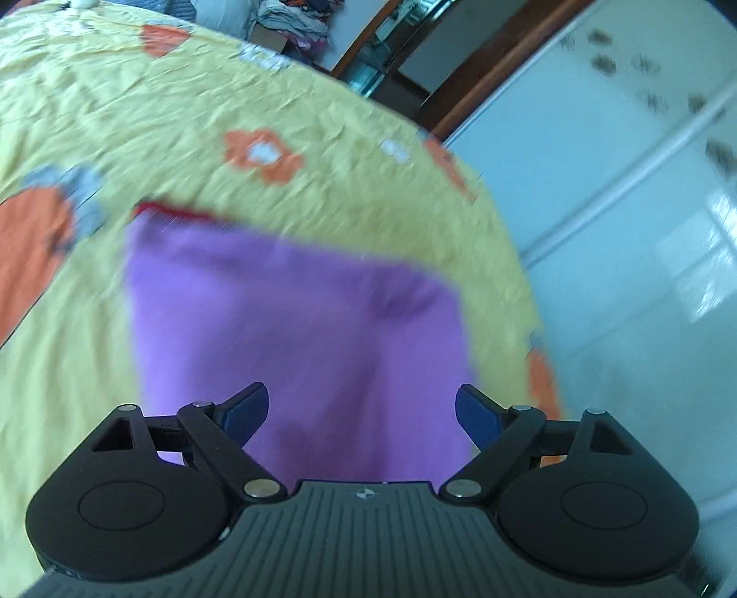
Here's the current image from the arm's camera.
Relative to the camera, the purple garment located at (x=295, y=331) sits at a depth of 242 mm.
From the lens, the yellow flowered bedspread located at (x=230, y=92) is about 358 mm away.
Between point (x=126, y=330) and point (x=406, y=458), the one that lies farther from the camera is point (x=406, y=458).
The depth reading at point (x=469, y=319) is 393 mm.
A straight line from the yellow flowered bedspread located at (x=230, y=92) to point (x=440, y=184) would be 371 mm long.
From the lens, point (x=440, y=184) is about 558 mm away.
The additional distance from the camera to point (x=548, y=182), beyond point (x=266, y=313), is 648 mm.
